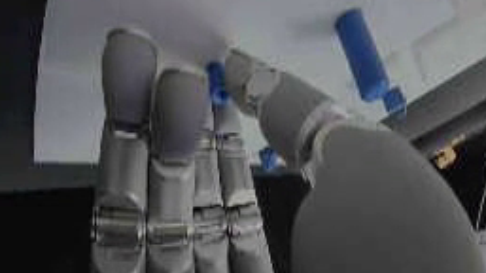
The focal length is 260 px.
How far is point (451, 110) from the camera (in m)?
0.528
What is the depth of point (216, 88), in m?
0.117
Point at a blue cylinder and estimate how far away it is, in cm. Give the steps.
Pixel: (362, 55)
Opposite edges: (346, 14), (378, 97)
Apparent span = sqrt((378 - 346)^2 + (97 - 14)^2) = 89 px
Physical span: about 3.8 cm
Depth = focal length * physical span / apparent span = 260 * 3.8 / 89 = 11.1 cm
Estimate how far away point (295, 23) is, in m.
0.128
